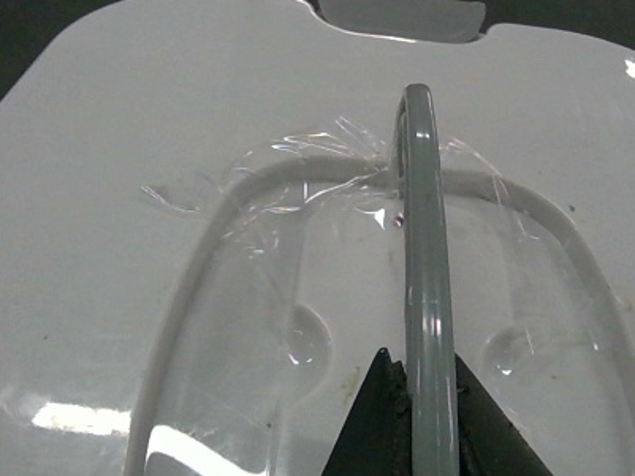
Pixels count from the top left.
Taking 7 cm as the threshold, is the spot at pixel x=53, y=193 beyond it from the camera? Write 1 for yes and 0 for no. 1
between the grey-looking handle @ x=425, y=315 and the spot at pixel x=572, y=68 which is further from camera the spot at pixel x=572, y=68
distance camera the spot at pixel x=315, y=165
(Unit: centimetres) roughly 17.3 cm
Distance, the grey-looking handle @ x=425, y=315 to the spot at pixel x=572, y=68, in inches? roughly 6.6 in
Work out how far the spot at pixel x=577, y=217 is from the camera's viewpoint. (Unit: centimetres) roughly 16.6 cm
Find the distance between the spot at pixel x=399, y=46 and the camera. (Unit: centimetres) roughly 22.5 cm
